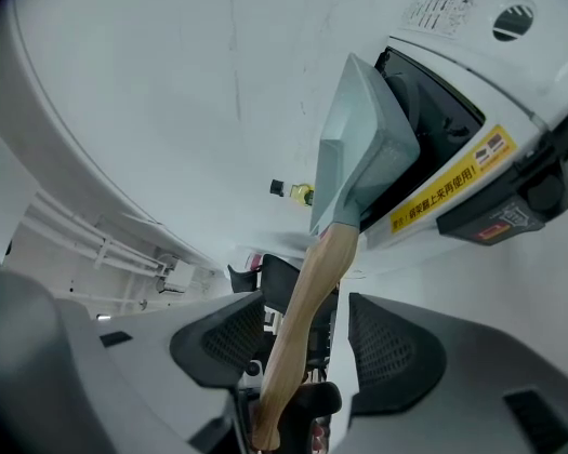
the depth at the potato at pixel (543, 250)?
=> Not in view
